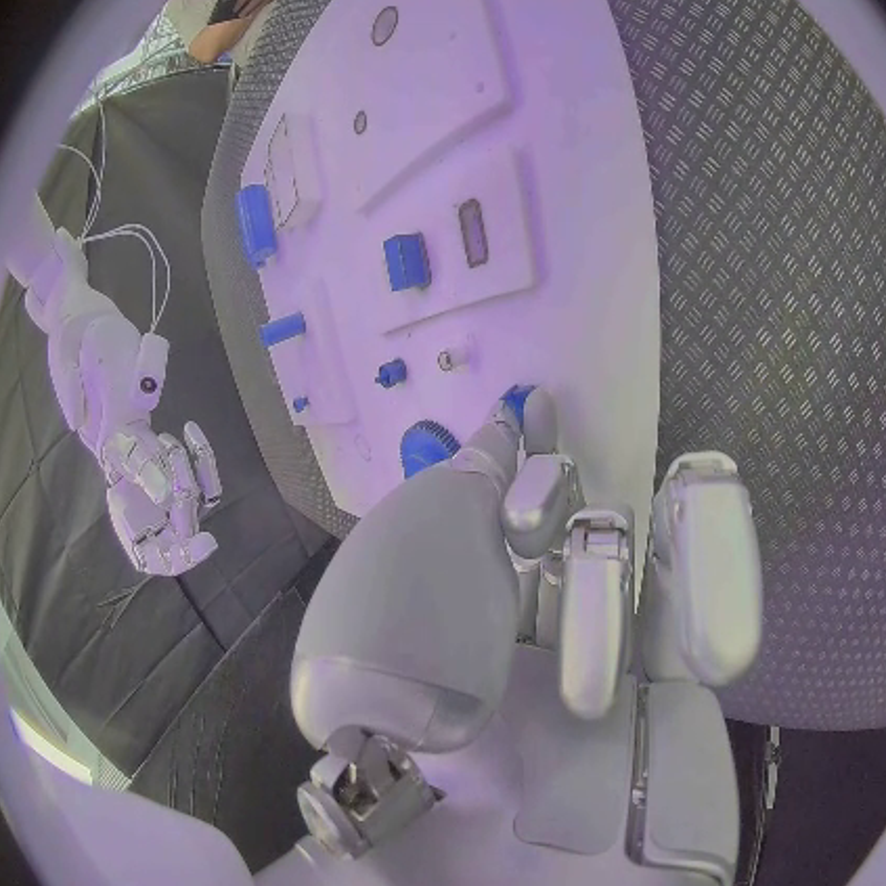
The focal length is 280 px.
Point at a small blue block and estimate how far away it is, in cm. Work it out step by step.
Position in the image: (407, 256)
Endpoints: (402, 234), (411, 288)
Apparent size = sqrt((411 - 402)^2 + (288 - 234)^2) = 55 px
Real size ≈ 2.3 cm
Depth = focal length * real size / apparent size = 280 * 2.3 / 55 = 11.7 cm
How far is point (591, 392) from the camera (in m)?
0.123
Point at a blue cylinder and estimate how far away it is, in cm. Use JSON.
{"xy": [292, 327], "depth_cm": 19.2}
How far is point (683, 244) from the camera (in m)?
0.080
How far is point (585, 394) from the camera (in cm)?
12.5
